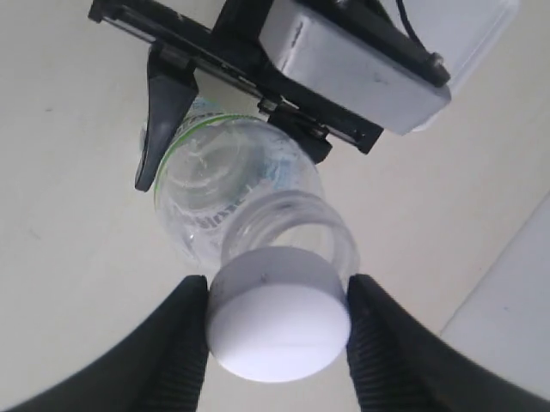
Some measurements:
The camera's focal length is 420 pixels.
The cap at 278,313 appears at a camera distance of 3.9 inches.
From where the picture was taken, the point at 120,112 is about 11.7 inches away.
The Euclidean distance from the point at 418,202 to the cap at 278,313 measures 14.6 inches.
